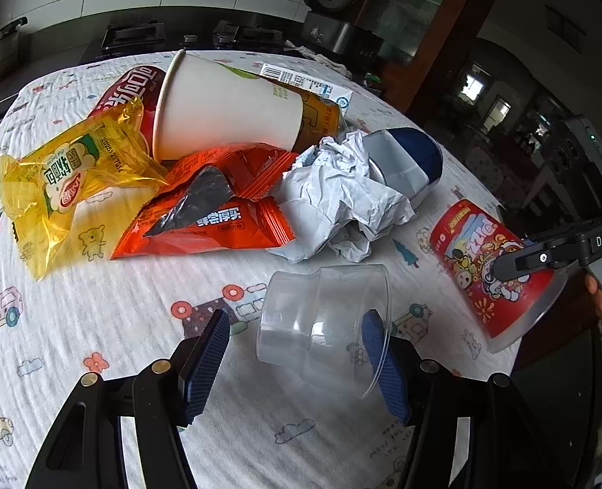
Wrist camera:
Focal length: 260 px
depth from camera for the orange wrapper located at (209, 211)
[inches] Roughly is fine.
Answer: approximately 4 in
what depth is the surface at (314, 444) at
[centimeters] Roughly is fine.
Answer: approximately 10 cm
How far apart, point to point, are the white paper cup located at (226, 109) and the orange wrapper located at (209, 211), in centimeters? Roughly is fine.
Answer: approximately 6 cm
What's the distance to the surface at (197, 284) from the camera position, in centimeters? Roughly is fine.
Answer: approximately 14 cm
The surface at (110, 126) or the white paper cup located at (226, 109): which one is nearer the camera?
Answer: the surface at (110, 126)
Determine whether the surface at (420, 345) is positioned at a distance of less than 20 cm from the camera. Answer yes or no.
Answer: yes
